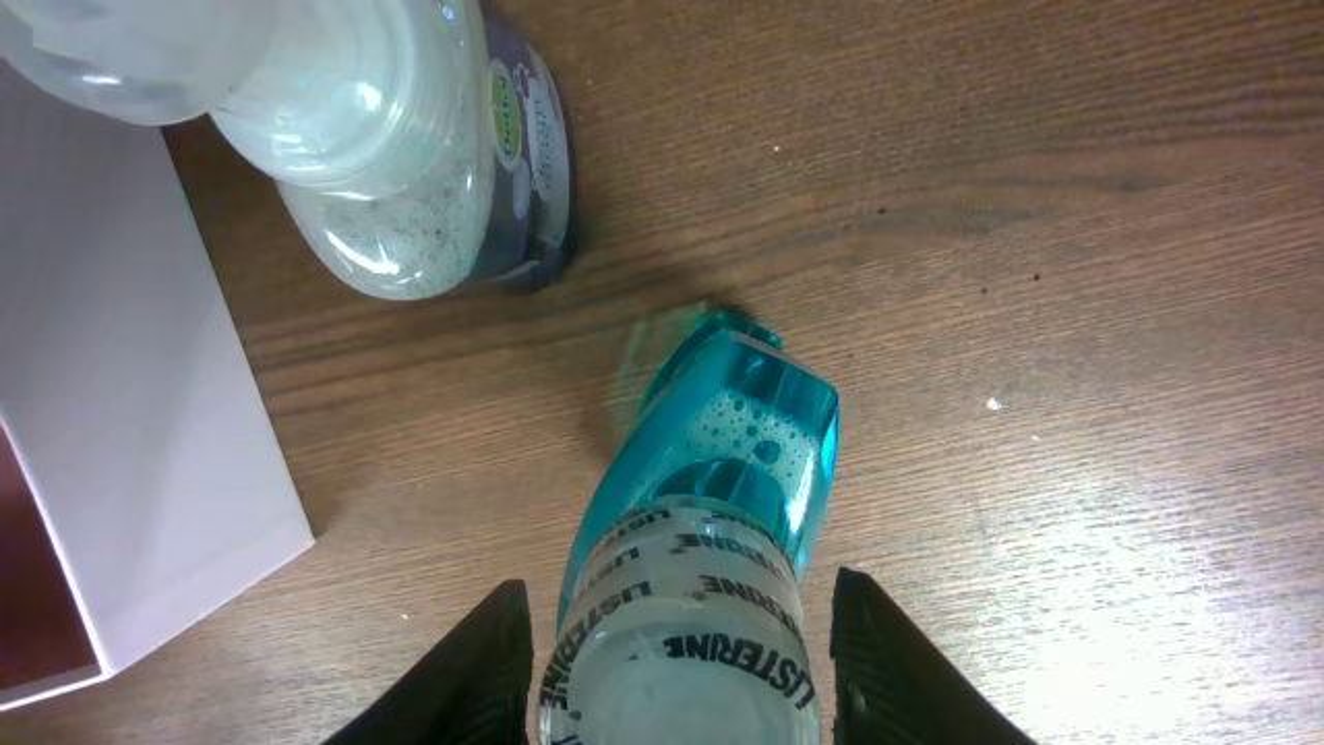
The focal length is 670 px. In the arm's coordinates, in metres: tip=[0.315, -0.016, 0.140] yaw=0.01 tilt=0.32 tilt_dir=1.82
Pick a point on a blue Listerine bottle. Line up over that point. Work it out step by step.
Blue Listerine bottle: pixel (677, 669)
Spot straight below the gripper: (654, 617)
Gap right in the image ≈ 0.005 m
Gap up in the image ≈ 0.007 m, ignoring height (the point only appears below the landing spot because of the viewpoint)
Image right, in the arm's axes = (cos(yaw), sin(yaw)) = (cos(0.01), sin(0.01)) = (1.000, 0.010)
Image up, in the arm's axes = (-sin(yaw), cos(yaw)) = (-0.010, 1.000)
Move = gap right · image right + gap up · image up = 0.005 · (1.000, 0.010) + 0.007 · (-0.010, 1.000) = (0.005, 0.007) m
Goal = tip + move = (0.315, -0.016) + (0.005, 0.007) = (0.320, -0.009) m
Distance to move = √(0.005² + 0.007²) = 0.009 m
Lined up before the move (within 0.02 m)? 0.009 < 0.02, so yes
